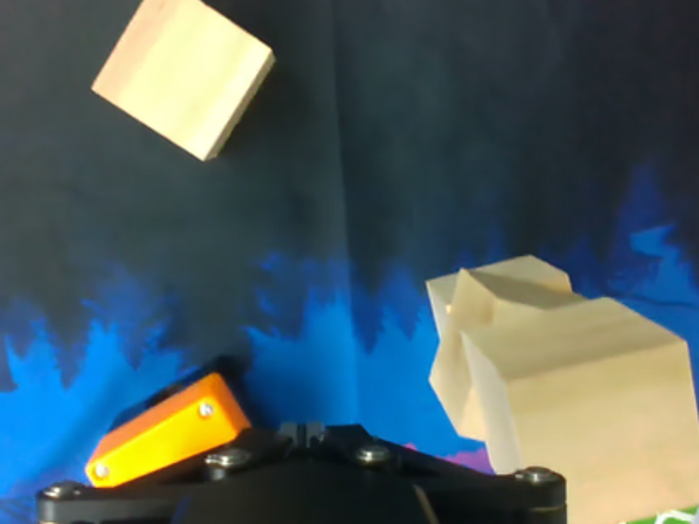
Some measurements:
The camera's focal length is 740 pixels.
(1) Do you know how wide the block seen at (187, 65) is?
Solution: 2.5 inches
